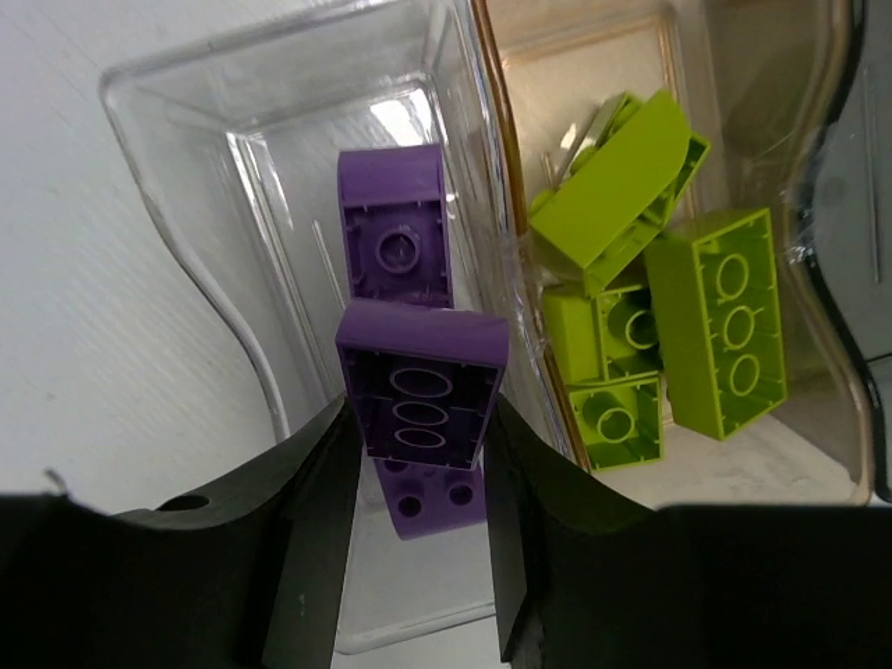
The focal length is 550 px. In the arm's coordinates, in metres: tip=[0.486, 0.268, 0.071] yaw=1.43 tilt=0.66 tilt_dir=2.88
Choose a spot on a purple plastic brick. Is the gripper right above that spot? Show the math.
Purple plastic brick: pixel (418, 397)
Where the gripper would land: (423, 403)
Gap right in the image ≈ -0.002 m
Gap up in the image ≈ 0.011 m
Image right, in the arm's axes = (cos(yaw), sin(yaw)) = (cos(1.43), sin(1.43)) = (0.140, 0.990)
Image up, in the arm's axes = (-sin(yaw), cos(yaw)) = (-0.990, 0.140)
Move = gap right * image right + gap up * image up = -0.002 * (0.140, 0.990) + 0.011 * (-0.990, 0.140) = (-0.011, 0.000) m
New position = tip + move = (0.486, 0.268) + (-0.011, 0.000) = (0.475, 0.268) m
Length of the move = sqrt((-0.011)^2 + 0.000^2) = 0.011 m
Lined up (within 0.02 m)? 0.011 < 0.02, so yes
